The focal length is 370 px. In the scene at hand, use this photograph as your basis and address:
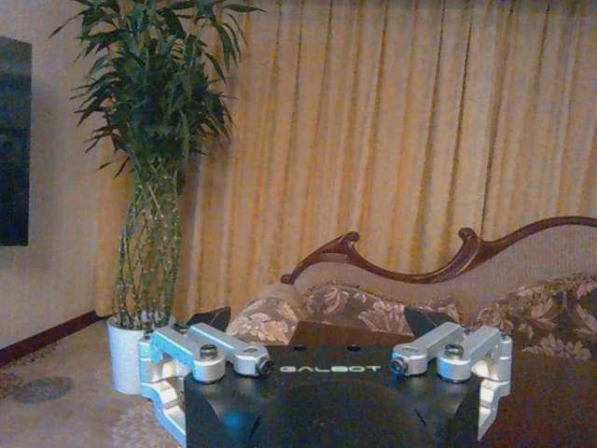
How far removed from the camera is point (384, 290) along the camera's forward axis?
1760 mm

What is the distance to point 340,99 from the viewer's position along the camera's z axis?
92.16 inches

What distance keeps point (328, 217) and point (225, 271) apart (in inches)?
31.20

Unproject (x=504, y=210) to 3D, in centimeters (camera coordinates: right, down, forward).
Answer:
(127.7, -11.6, 228.7)

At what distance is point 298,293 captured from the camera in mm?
1782

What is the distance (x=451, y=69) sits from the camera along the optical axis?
223.0cm

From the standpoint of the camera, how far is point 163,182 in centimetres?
184.5

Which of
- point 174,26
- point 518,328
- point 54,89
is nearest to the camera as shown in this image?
point 518,328

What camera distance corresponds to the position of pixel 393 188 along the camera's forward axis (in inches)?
91.72

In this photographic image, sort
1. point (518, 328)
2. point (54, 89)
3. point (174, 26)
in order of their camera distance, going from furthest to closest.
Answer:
1. point (54, 89)
2. point (174, 26)
3. point (518, 328)

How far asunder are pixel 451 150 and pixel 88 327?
2.72 m

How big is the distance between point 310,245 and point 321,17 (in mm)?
1465

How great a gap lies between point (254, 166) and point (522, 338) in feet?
5.84

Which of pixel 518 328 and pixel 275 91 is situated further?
pixel 275 91

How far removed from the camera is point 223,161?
246.9cm

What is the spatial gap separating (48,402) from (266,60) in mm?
2254

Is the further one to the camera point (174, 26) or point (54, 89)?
point (54, 89)

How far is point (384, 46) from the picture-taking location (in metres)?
2.29

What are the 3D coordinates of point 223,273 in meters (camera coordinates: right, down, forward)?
(-0.524, 0.306, 2.503)

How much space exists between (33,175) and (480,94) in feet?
8.71

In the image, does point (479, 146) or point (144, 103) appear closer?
point (144, 103)

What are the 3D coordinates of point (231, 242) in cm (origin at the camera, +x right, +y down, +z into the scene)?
(-46.7, 9.0, 250.8)

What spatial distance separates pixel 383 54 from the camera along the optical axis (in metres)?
2.29
